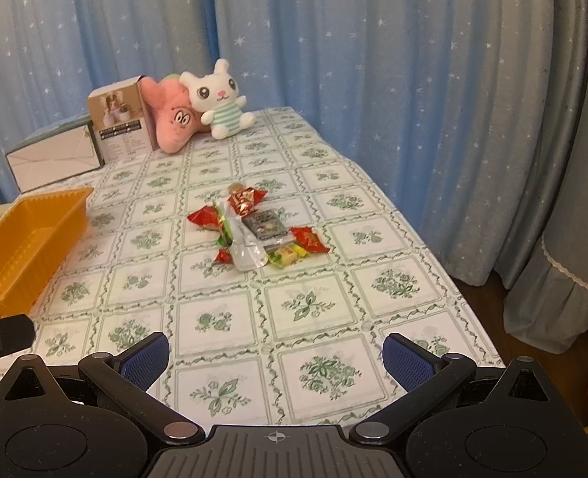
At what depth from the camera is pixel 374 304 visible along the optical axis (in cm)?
33.9

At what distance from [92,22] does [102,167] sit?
0.587 meters

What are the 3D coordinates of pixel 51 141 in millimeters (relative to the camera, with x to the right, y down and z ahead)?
(-590, -252, 618)

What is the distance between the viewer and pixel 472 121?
0.966 metres

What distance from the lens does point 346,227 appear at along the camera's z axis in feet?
1.467

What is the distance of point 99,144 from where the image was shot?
683mm

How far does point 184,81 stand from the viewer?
2.220 feet

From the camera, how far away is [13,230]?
457 mm

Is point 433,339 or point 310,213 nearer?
point 433,339

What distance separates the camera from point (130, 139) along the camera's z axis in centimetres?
70.3

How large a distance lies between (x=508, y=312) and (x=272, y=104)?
4.012 feet

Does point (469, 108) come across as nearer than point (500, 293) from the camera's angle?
Yes

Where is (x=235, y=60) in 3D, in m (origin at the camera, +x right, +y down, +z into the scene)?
(-0.157, -0.506, 0.817)

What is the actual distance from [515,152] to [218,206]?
102.7 centimetres

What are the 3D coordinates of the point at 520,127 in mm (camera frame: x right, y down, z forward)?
(759, -382, 856)

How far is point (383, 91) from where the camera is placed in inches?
35.76

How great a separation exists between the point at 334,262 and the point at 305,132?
419 millimetres

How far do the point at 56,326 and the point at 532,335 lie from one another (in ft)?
4.888

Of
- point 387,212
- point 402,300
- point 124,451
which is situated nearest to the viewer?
point 124,451

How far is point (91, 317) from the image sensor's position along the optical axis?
342 millimetres

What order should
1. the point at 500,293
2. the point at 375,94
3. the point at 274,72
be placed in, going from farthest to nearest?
the point at 500,293 > the point at 375,94 > the point at 274,72

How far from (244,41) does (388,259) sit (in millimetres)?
741

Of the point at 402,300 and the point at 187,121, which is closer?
the point at 402,300
